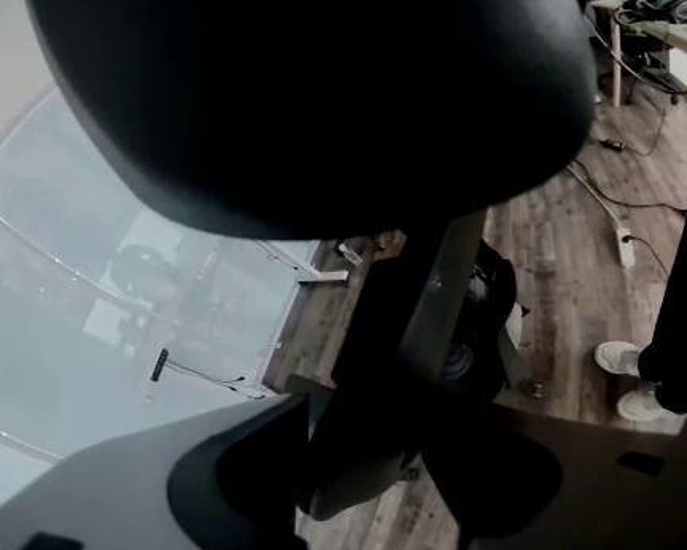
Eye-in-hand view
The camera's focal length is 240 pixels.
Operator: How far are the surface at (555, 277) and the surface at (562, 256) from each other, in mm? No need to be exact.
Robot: 114mm
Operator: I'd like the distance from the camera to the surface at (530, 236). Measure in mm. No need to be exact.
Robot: 983mm
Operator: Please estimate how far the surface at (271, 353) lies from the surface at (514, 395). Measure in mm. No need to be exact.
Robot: 1661mm
